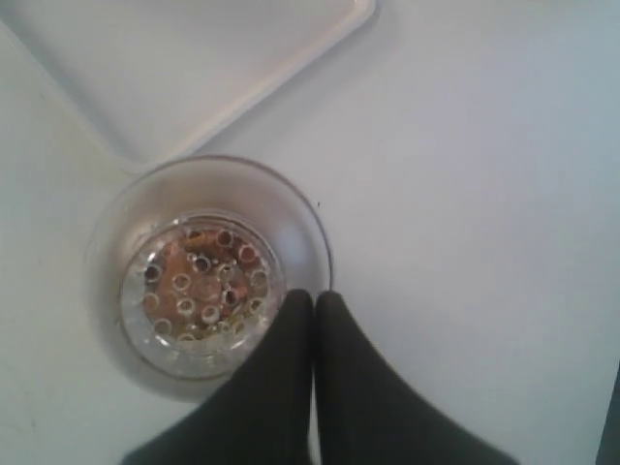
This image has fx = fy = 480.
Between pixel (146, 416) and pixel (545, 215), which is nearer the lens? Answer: Looking at pixel (545, 215) and pixel (146, 416), the camera sits closer to pixel (146, 416).
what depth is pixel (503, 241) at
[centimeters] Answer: The range from the camera to pixel (503, 241) is 40.4 cm.
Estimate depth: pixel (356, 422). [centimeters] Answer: The depth of pixel (356, 422) is 6.5 cm.
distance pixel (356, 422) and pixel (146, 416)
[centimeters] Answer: The distance of pixel (356, 422) from pixel (146, 416) is about 28.8 cm.
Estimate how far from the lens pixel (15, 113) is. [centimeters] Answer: Looking through the camera, pixel (15, 113) is about 30.2 cm away.
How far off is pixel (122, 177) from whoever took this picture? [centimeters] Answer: Pixel (122, 177) has a depth from the camera of 31.8 cm.
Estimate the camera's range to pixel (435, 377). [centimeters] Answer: The range from the camera to pixel (435, 377) is 37.5 cm.
